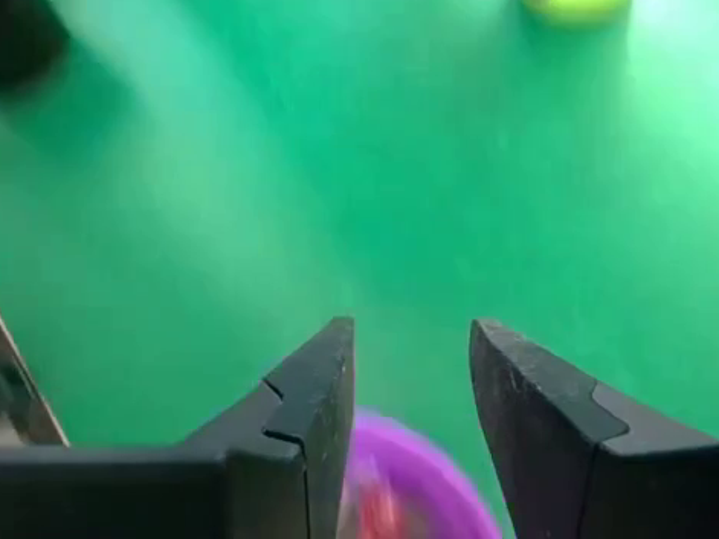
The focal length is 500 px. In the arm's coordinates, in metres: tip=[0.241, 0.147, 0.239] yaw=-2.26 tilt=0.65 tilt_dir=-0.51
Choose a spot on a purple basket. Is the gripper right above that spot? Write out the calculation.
Purple basket: at (388, 448)
Spot straight below the gripper: (437, 385)
Gap right in the image ≈ -0.021 m
Gap up in the image ≈ -0.031 m
Image right, in the arm's axes = (cos(yaw), sin(yaw)) = (cos(-2.26), sin(-2.26)) = (-0.636, -0.772)
Image up, in the arm's axes = (-sin(yaw), cos(yaw)) = (0.772, -0.636)
Move = gap right × image right + gap up × image up = -0.021 × (-0.636, -0.772) + (-0.031) × (0.772, -0.636) = (-0.011, 0.036) m
Target = tip + move = (0.241, 0.147) + (-0.011, 0.036) = (0.230, 0.183) m
Distance to move = √((-0.011)² + 0.036²) = 0.038 m
Lined up (within 0.02 m)? 0.038 ≥ 0.02, so no
